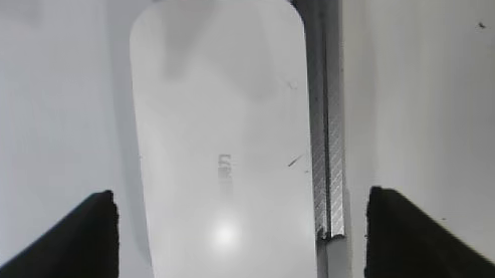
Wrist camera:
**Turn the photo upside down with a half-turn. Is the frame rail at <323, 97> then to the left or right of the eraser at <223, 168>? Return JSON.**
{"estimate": "left"}

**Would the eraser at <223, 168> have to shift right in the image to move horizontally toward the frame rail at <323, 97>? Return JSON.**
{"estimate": "yes"}

